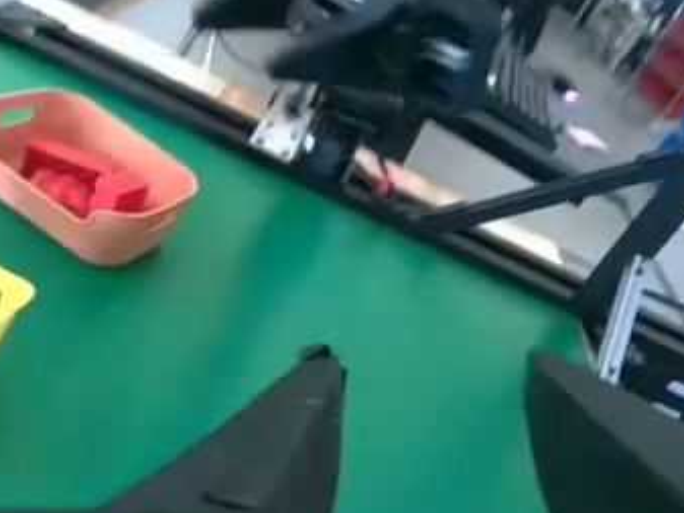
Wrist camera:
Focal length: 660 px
Q1. When listing objects in order starting from the image's left edge, does the small red block at (120, 191) come before or after the gripper? Return JSON.
A1. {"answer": "before"}

Q2. Swinging the camera left or right would put the small red block at (120, 191) farther from the centre of view. Which is it? Return JSON.
A2. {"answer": "right"}

